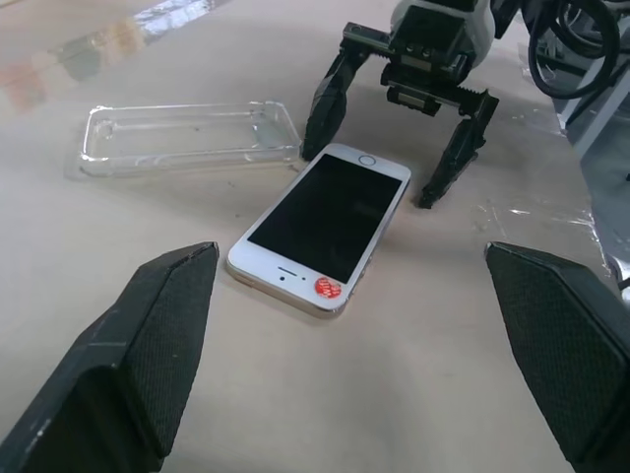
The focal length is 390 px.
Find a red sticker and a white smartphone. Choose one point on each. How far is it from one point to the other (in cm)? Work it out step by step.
Red sticker: pixel (329, 290), depth ~ 15.8 cm
White smartphone: pixel (305, 253), depth ~ 17.2 cm
Difference across the image ~ 1.7 cm
Depth difference = 17.2 - 15.8 = 1.4 cm
Distance = sqrt(difference across the image**2 + depth difference**2) = sqrt(1.7**2 + 1.4**2) = 2.2 cm
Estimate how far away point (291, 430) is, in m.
0.120
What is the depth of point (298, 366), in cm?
13.6
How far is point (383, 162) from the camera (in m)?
0.231
